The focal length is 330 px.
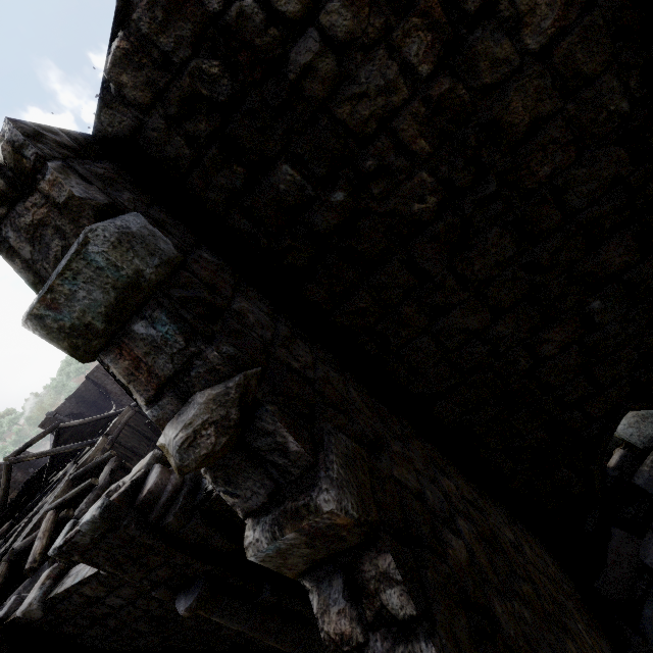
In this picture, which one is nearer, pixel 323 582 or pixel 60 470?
pixel 323 582

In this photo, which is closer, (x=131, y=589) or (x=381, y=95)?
(x=381, y=95)

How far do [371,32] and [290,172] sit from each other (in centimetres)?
121

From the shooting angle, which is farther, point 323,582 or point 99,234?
point 323,582

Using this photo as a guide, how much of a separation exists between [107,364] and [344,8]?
3141 mm

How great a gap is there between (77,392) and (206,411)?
44134 millimetres

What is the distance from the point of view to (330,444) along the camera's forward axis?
7.52ft

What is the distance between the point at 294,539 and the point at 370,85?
3.43 metres

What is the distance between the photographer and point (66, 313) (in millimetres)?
2033

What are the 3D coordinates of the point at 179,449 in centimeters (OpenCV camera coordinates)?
(-86, 72, 190)

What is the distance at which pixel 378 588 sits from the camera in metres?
2.00

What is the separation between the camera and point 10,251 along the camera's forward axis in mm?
2205

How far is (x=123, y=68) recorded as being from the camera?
259 centimetres

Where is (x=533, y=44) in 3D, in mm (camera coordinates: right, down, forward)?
(1655, -2260, 2615)

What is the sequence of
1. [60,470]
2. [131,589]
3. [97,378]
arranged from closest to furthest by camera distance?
[131,589] → [60,470] → [97,378]

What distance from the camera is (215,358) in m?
2.07

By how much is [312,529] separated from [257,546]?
1.36 feet

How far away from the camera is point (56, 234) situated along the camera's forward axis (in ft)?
6.96

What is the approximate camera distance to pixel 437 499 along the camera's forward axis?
3.15m

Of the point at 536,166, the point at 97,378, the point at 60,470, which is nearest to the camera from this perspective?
the point at 536,166

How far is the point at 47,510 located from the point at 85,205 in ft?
65.3

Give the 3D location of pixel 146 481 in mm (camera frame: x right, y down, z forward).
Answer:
(-2917, 2504, 5289)

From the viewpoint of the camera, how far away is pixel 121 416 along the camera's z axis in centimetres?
2480
